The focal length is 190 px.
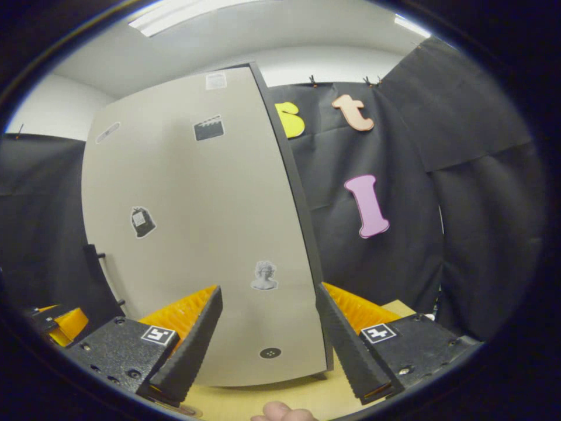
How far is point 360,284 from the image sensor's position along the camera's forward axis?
612 mm

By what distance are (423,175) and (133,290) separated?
989mm

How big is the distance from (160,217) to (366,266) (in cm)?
66.1

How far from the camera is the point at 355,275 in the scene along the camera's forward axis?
2.023 feet

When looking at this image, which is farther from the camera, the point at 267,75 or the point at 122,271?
the point at 267,75

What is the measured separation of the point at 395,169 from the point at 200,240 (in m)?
0.73

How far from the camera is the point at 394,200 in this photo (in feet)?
2.05

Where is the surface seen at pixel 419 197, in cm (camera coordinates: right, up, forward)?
(57.5, 6.5, 62.4)

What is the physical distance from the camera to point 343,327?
0.08 m

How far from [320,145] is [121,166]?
2.083ft

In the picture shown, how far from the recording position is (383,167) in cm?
63.3

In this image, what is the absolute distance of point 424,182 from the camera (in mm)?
630

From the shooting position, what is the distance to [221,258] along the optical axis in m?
0.23

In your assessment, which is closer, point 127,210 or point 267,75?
point 127,210

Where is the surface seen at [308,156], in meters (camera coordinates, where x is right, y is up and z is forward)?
(0.105, 0.228, 0.671)

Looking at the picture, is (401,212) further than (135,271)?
Yes

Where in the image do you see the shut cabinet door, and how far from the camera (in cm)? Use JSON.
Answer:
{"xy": [200, 234], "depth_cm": 22.1}

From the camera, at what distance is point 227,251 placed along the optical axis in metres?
0.23
